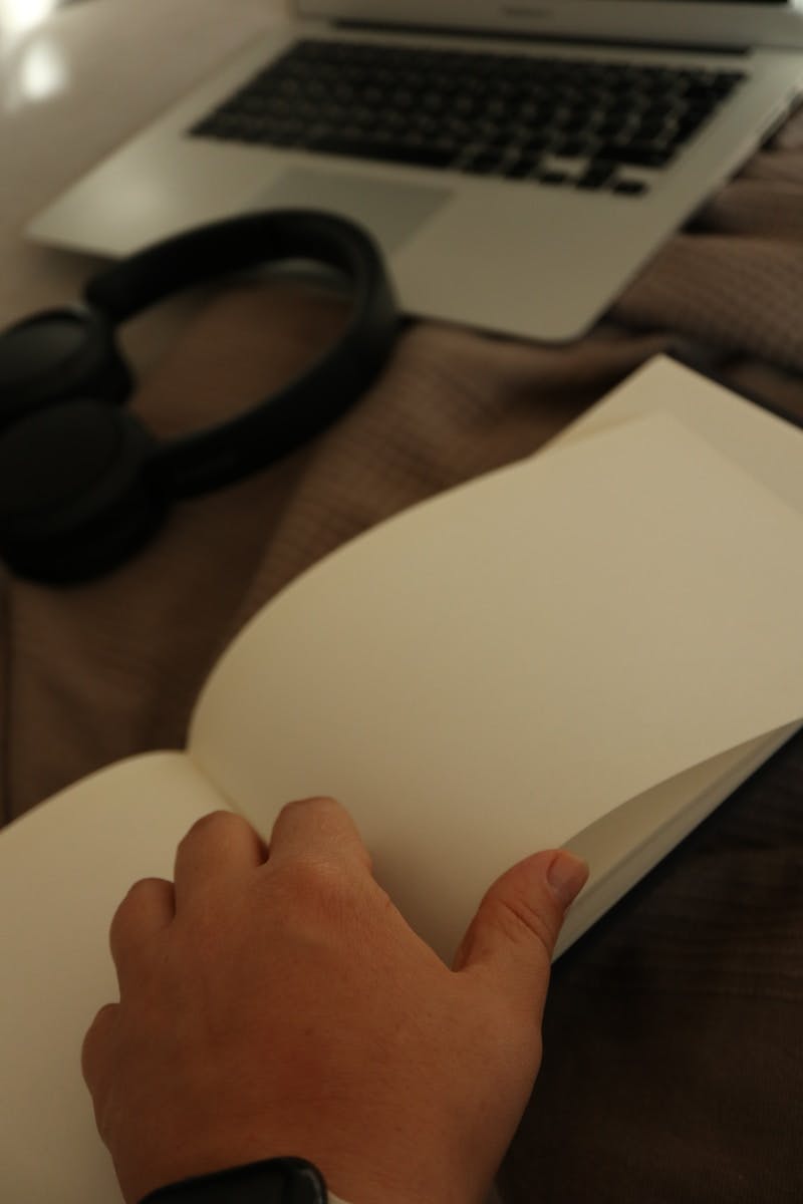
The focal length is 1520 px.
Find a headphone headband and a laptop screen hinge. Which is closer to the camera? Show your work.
Headphone headband: pixel (301, 392), depth ≈ 65.3 cm
Laptop screen hinge: pixel (542, 38), depth ≈ 82.1 cm
Comparison: 65.3 < 82.1
Closer to the camera: headphone headband
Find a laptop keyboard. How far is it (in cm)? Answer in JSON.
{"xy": [478, 112], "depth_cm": 78.8}
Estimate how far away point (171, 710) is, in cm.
62.1
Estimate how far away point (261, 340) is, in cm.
72.6
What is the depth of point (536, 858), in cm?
48.7
